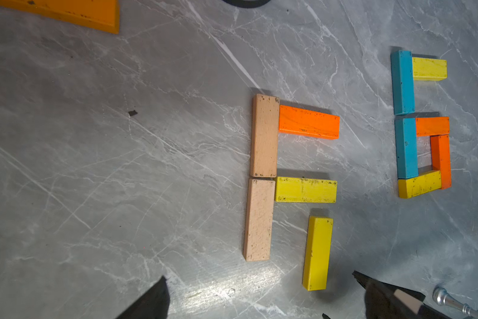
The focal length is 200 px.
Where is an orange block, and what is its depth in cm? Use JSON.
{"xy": [300, 122], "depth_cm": 24.8}
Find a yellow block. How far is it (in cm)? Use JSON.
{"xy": [318, 249], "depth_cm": 26.5}
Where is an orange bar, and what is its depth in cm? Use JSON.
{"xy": [430, 126], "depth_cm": 33.7}
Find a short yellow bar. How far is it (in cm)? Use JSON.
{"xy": [430, 69], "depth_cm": 33.3}
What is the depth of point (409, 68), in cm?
31.6
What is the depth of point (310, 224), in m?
0.271
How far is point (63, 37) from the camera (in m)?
0.178
